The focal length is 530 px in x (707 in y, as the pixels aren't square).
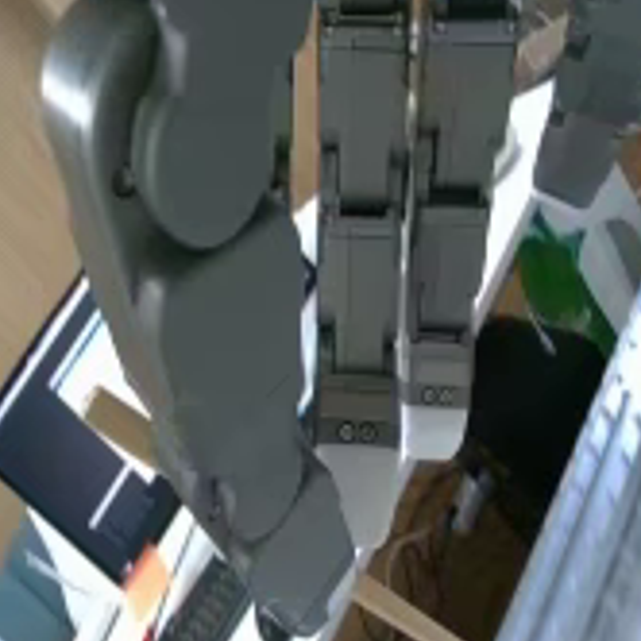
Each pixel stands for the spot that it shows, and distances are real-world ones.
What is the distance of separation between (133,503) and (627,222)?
3.047 feet

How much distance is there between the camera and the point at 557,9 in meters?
2.25

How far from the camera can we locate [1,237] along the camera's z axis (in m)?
2.34

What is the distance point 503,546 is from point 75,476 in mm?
1069

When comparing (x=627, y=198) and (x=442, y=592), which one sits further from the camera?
(x=442, y=592)

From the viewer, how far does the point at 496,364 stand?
40.61 inches

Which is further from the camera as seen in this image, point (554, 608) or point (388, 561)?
point (388, 561)

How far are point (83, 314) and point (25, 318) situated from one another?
5.719 feet

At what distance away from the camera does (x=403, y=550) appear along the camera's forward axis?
1.67m

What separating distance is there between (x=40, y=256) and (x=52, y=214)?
15.3 centimetres

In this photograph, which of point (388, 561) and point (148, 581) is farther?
point (388, 561)

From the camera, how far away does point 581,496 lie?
1.231ft

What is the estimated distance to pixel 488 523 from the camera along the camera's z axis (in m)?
1.47

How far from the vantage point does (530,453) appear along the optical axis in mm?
914

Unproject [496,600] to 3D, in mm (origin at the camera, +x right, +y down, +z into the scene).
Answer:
(453, 545, 1334)

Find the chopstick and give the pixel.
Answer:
(438, 635)

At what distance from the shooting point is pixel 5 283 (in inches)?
92.54

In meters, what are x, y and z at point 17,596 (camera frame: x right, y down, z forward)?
(-1.163, 0.799, 2.021)
